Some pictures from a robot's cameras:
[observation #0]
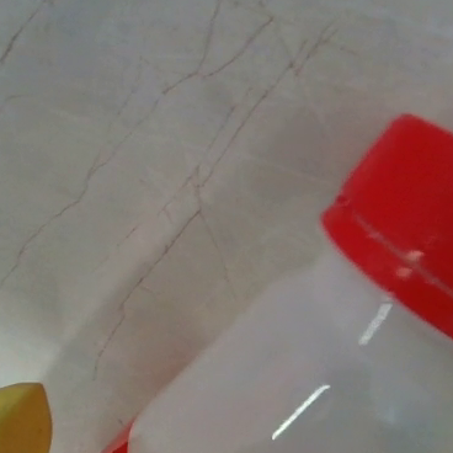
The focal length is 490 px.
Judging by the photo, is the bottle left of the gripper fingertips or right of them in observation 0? right
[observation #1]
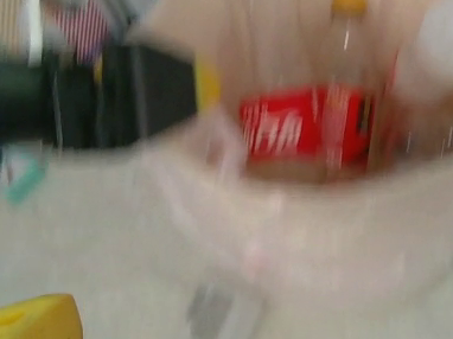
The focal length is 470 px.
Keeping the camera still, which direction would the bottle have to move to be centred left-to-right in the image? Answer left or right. left
